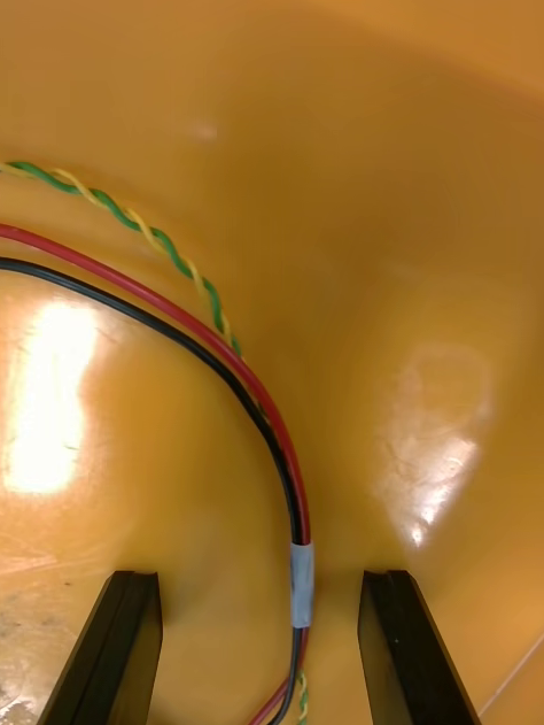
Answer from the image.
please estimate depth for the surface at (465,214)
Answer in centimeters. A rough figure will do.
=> 7 cm.
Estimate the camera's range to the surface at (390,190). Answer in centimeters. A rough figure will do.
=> 7 cm.
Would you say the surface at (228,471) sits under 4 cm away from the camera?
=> Nope.
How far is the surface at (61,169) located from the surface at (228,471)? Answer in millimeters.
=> 56 mm.
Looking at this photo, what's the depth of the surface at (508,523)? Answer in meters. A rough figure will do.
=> 0.09 m.
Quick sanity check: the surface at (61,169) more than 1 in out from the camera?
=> Yep.
